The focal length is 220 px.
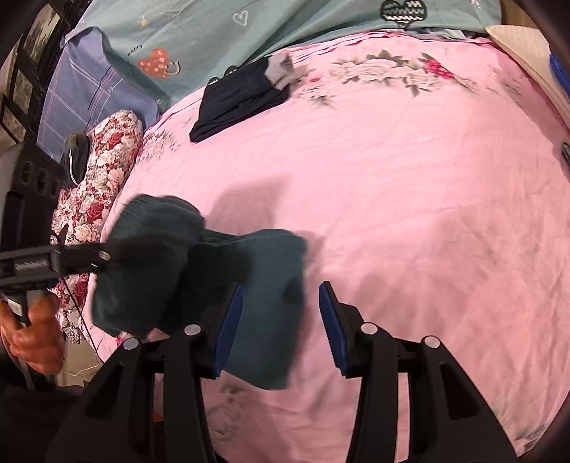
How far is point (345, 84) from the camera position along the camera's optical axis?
0.302 meters

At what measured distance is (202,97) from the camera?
17.42 inches

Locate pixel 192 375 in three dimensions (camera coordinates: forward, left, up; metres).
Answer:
(0.050, 0.026, -0.042)

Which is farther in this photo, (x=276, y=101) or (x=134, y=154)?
(x=134, y=154)

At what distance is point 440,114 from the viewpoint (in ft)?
0.656

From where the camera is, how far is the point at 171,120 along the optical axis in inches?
23.77

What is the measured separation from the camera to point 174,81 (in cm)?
56.8

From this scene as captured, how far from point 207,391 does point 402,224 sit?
0.766 ft

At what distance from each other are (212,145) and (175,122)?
33.8 cm

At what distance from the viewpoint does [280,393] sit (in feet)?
0.447

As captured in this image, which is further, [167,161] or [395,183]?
[167,161]

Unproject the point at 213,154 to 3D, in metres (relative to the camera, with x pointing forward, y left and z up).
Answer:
(0.366, 0.124, 0.142)

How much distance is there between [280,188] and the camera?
0.825 feet

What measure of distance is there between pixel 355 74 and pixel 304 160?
23.4 cm

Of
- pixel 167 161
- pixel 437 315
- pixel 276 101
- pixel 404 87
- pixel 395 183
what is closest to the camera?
pixel 437 315

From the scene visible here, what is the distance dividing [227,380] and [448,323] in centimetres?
18.6

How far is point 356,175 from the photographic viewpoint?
0.213 m

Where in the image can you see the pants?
[270,313]

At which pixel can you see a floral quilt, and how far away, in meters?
[103,171], 0.530 meters
